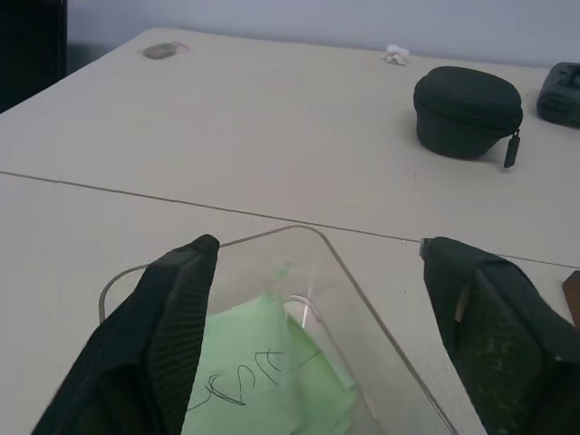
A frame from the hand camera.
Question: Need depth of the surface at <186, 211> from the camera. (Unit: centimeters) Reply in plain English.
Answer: Along the camera's viewing axis, the surface at <186, 211> is 26.9 cm out.

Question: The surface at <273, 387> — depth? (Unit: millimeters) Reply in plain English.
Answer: The distance between the lens and the surface at <273, 387> is 177 mm.

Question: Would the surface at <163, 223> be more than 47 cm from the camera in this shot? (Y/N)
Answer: N.

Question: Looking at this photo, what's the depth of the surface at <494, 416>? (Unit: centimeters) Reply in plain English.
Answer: The range from the camera to the surface at <494, 416> is 6.7 cm.

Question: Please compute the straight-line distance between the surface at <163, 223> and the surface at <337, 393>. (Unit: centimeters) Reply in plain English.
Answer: From the surface at <163, 223> to the surface at <337, 393> it is 16.4 cm.

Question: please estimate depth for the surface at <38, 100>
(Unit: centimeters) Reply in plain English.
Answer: The surface at <38, 100> has a depth from the camera of 39.4 cm.

